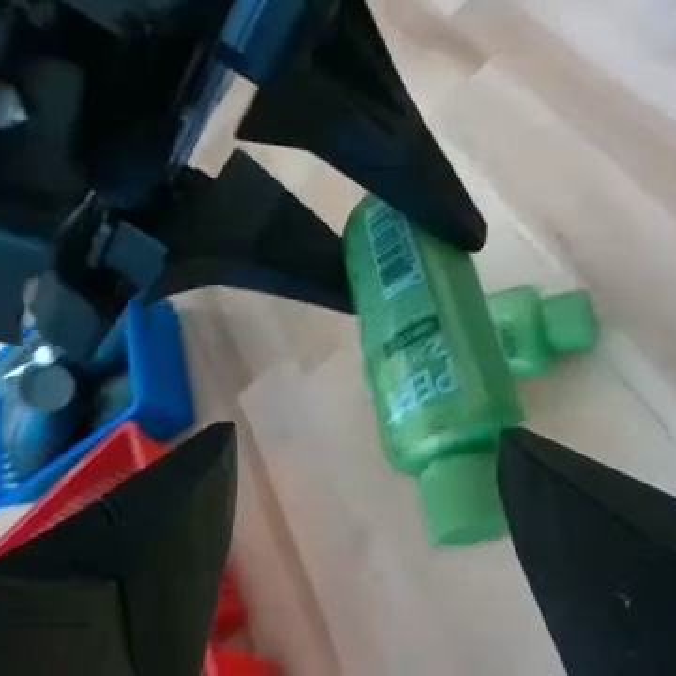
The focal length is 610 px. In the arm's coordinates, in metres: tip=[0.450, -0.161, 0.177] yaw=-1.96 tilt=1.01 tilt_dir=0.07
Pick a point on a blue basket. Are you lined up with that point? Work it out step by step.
Blue basket: pixel (160, 410)
Going straight down, the gripper lands at: (448, 492)
Offset right in the image ~ -0.191 m
Offset up in the image ~ 0.092 m
Image right, in the arm's axes = (cos(yaw), sin(yaw)) = (cos(-1.96), sin(-1.96)) = (-0.379, -0.925)
Image up, in the arm's axes = (-sin(yaw), cos(yaw)) = (0.925, -0.379)
Move = offset right * image right + offset up * image up = -0.191 * (-0.379, -0.925) + 0.092 * (0.925, -0.379) = (0.157, 0.142) m
New position = tip + move = (0.450, -0.161) + (0.157, 0.142) = (0.607, -0.019) m
Length of the move = sqrt(0.157**2 + 0.142**2) = 0.212 m
Lined up (within 0.02 m)? 0.212 >= 0.02, so no
